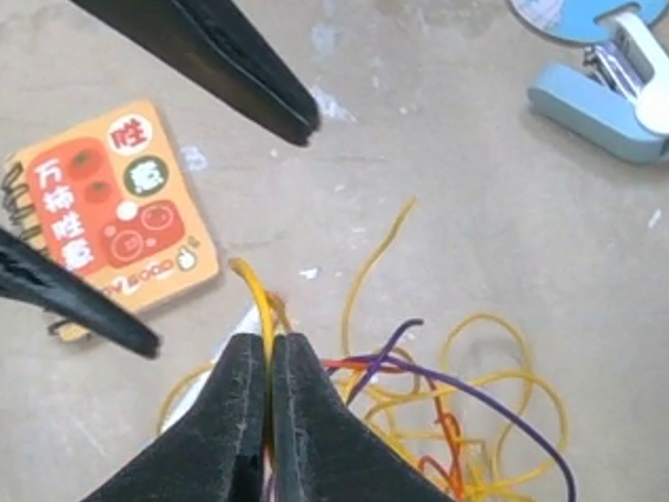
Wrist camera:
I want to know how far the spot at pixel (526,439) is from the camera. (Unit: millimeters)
approx. 378 mm
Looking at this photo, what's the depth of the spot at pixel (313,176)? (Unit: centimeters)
approx. 43.4 cm
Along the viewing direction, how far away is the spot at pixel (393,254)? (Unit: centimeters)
approx. 41.5 cm
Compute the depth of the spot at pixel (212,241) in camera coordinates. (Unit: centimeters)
approx. 42.1 cm
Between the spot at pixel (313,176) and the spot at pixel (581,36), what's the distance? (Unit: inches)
approx. 5.5 in
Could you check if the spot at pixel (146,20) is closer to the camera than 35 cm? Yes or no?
yes
